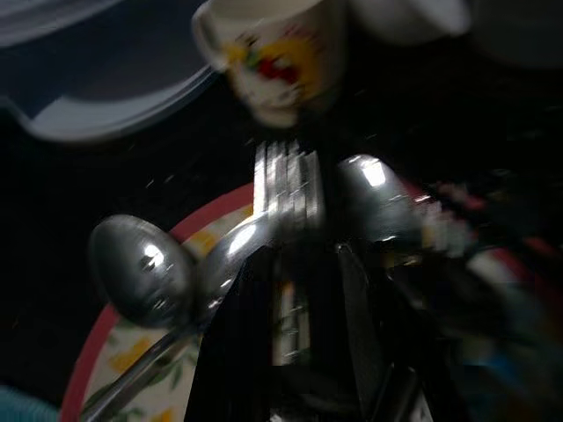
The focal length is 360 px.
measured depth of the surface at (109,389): 159 millimeters
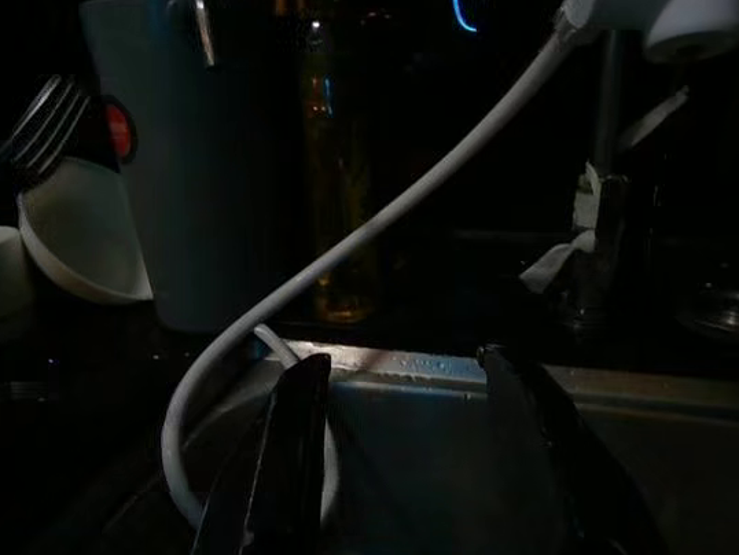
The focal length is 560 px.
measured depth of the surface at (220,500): 70 millimeters
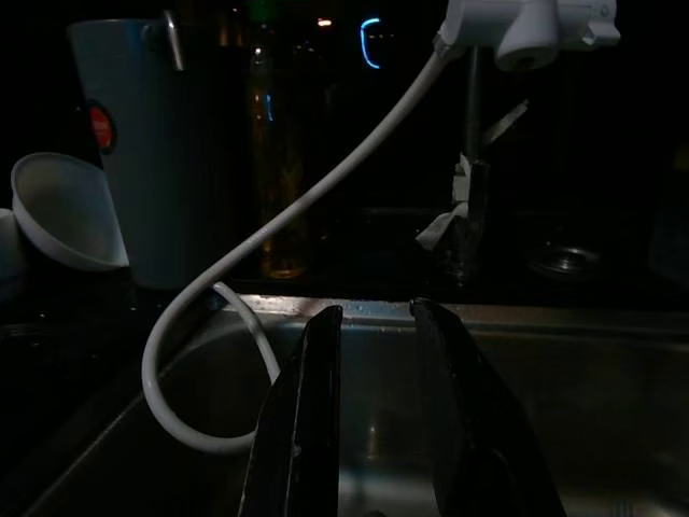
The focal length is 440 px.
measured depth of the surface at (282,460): 62 millimeters
